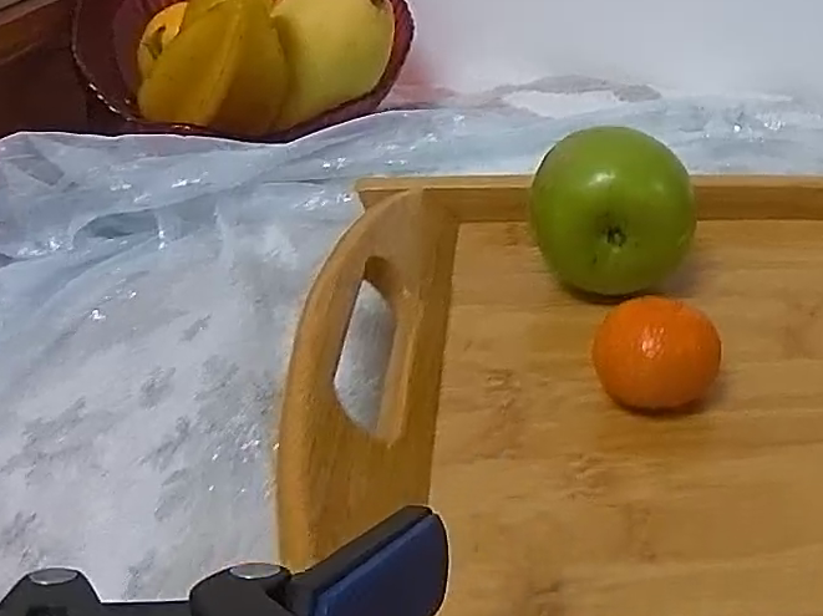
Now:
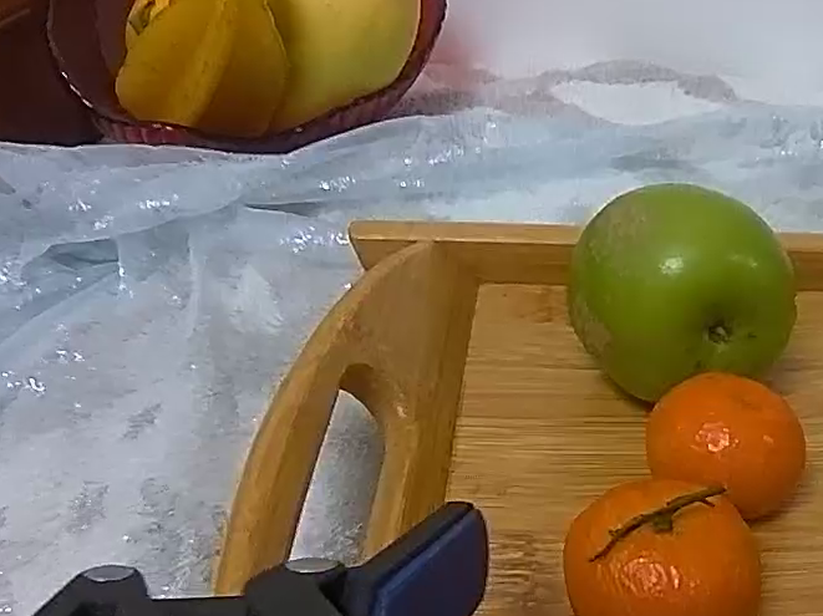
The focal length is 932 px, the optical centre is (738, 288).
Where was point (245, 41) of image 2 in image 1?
[254, 53]
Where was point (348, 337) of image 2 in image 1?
[368, 241]
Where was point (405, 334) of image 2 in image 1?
[407, 247]
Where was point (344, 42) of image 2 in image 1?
[332, 56]
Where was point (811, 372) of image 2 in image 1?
[718, 272]
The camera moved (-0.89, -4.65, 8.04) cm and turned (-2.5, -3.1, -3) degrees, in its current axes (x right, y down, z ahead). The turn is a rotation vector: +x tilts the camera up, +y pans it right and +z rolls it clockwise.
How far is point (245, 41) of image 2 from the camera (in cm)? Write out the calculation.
Match in image 1: (254, 53)
Lens distortion: too large to triangulate
Estimated depth ≈ 35.0 cm
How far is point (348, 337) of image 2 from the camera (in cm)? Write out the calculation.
Match in image 1: (368, 241)
Lens distortion: too large to triangulate
Estimated depth ≈ 21.3 cm
